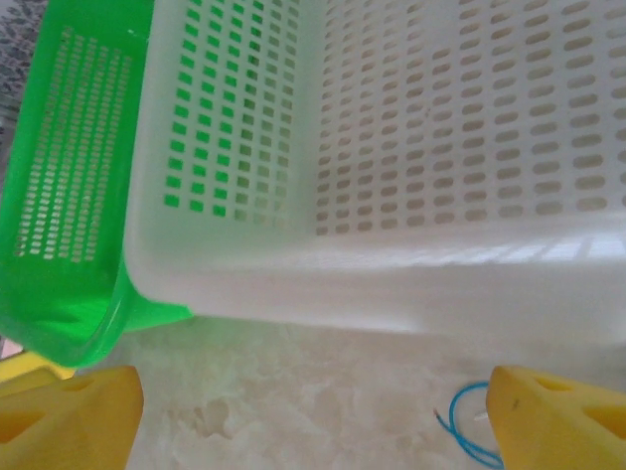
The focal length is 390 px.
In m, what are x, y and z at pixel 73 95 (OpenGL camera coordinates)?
(-0.251, 0.146, -0.407)

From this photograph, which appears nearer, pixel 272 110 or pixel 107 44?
pixel 272 110

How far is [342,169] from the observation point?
0.813ft

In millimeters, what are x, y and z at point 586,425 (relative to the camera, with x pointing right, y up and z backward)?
(46, -32, -64)

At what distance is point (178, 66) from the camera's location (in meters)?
0.221

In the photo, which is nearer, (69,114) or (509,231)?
(509,231)

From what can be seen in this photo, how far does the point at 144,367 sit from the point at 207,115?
0.243 m

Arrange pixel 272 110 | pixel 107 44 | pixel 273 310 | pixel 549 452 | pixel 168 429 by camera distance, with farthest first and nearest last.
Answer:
1. pixel 107 44
2. pixel 168 429
3. pixel 272 110
4. pixel 273 310
5. pixel 549 452

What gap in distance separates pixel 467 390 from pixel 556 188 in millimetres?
103

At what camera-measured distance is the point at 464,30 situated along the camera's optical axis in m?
0.214

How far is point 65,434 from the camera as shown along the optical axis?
0.217ft

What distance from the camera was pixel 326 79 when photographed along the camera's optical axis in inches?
10.63

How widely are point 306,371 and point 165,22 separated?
0.222 meters

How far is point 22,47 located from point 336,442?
68.1 cm

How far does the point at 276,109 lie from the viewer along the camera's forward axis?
0.264m

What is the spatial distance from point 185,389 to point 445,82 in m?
0.289

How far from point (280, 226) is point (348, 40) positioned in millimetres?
134

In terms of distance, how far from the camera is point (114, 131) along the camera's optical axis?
1.421ft

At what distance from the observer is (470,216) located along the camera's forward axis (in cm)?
19.6

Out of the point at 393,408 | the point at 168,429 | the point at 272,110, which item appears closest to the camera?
the point at 393,408

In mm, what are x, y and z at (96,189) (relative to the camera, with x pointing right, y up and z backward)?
(-233, 49, -420)

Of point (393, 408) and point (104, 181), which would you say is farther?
point (104, 181)

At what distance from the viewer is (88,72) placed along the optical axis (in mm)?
418
